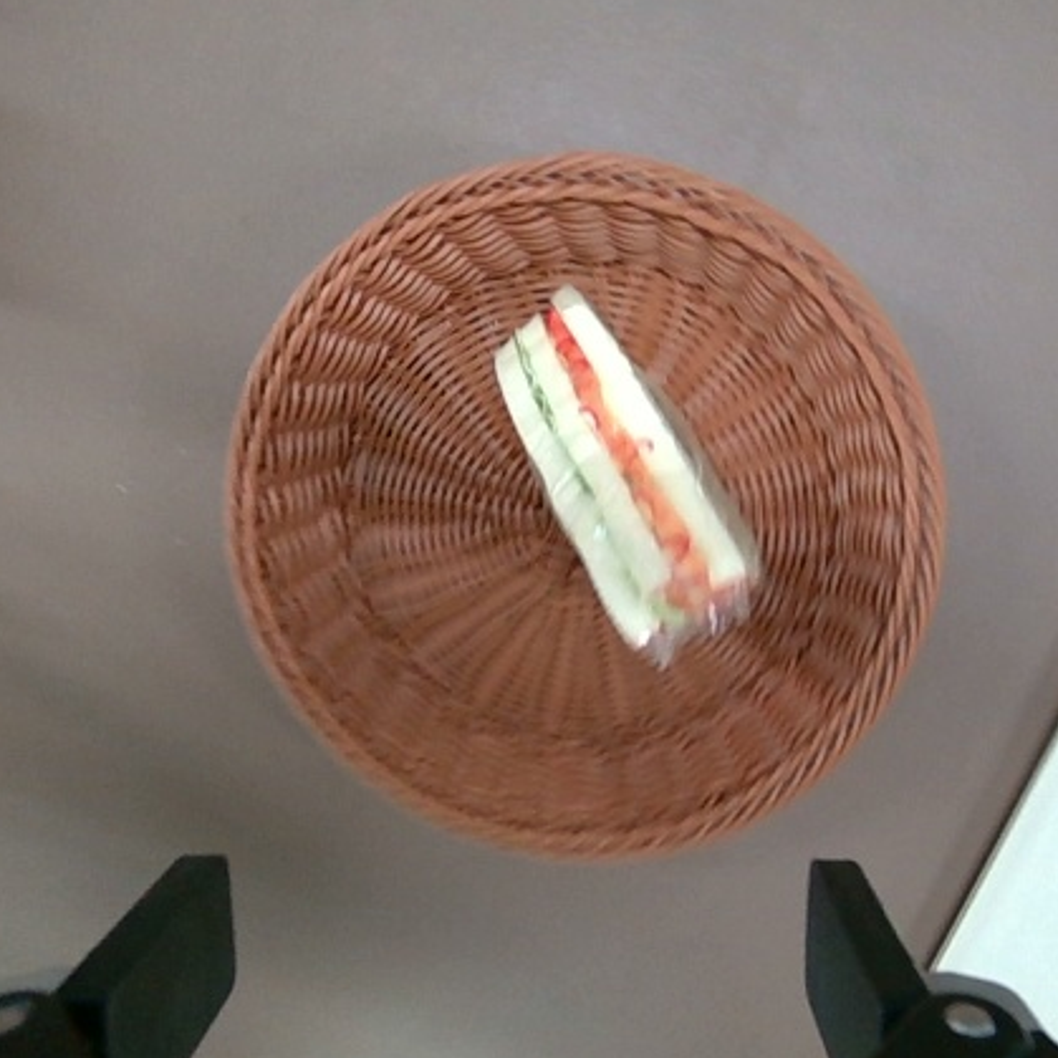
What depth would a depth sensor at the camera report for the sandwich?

It's 0.346 m away.

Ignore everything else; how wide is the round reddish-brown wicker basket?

Roughly 0.291 m.

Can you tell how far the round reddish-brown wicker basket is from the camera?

It's about 0.460 m away.

